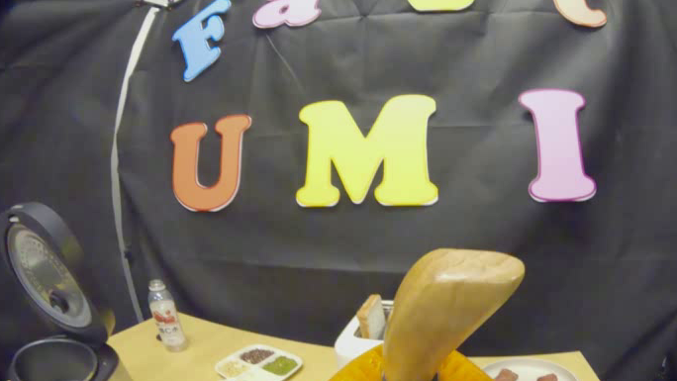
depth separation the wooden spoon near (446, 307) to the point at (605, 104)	0.473 m
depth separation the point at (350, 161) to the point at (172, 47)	0.209 m
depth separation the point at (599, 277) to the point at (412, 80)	0.227 m
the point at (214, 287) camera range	0.864 m
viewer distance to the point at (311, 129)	0.824 m
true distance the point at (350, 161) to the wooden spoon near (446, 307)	0.717 m
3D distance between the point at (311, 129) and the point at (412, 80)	0.298 m
